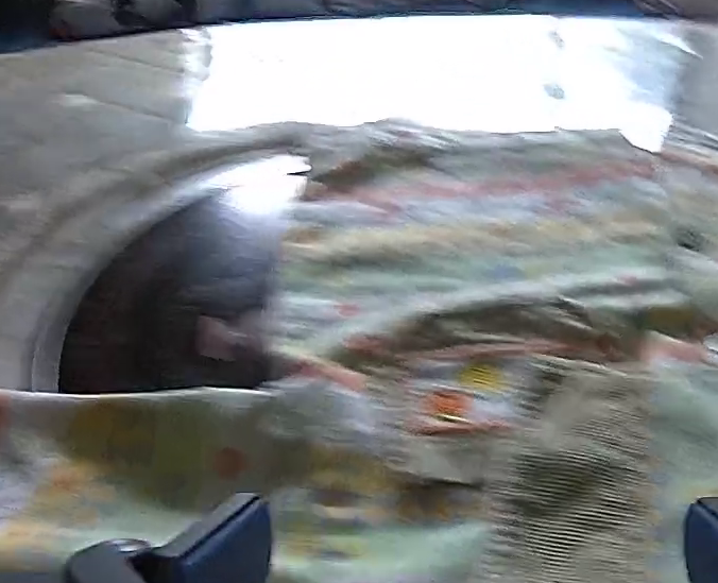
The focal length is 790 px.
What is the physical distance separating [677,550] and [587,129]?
0.266 metres

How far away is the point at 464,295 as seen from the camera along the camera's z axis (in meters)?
0.279

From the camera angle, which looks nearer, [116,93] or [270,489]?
[270,489]

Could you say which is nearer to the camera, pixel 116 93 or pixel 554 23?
pixel 116 93

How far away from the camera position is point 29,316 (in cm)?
27.6

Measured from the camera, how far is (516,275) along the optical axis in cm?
29.3

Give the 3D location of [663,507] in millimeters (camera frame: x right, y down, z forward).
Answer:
(76, 55, 184)

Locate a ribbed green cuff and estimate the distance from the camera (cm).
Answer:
[563, 516], 18.7 cm

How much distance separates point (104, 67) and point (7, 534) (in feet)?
1.187

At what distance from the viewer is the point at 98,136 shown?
0.396m

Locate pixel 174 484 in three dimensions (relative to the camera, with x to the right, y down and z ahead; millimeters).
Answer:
(-52, 53, 210)

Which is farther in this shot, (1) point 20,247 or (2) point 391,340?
(1) point 20,247

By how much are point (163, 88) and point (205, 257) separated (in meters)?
0.186

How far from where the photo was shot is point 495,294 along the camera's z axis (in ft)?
0.903

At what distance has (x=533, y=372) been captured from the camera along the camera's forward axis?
23.8 cm

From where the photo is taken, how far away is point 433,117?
0.409 metres

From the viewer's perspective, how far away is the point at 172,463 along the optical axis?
214 mm

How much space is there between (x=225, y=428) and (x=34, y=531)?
0.062 meters
